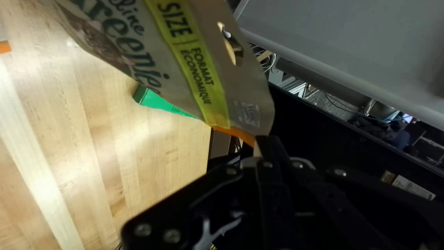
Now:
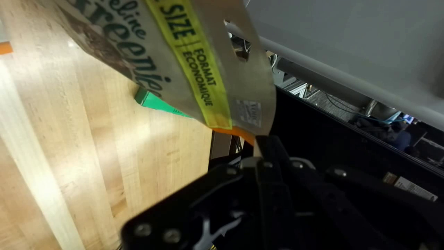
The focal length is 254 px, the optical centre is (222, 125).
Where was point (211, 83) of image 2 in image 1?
[209, 83]
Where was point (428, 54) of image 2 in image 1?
[426, 53]
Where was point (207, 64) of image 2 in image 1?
[205, 64]
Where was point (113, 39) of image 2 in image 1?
[112, 35]
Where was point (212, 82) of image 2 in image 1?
[209, 81]
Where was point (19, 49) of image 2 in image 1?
[18, 48]
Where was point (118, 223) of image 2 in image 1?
[117, 222]
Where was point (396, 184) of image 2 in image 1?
[394, 183]
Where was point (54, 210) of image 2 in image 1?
[53, 209]
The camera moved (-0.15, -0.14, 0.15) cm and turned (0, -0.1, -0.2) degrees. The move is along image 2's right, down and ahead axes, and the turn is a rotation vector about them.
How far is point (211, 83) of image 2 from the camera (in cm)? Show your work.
In image 1: (209, 83)
Lens distortion: small
Corrected for the turn = (209, 83) rotated by (0, 0.1, 0.2) degrees = (210, 83)
Parallax in x = 210 - 211 = -1 px, too small to triangulate
Depth by eye: about 15.2 cm
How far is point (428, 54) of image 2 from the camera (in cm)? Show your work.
In image 1: (426, 53)
Lens distortion: small
Corrected for the turn = (426, 53) rotated by (0, 0.1, 0.2) degrees = (427, 54)
Parallax in x = 427 - 428 = -1 px, too small to triangulate
Depth by eye: about 85.3 cm
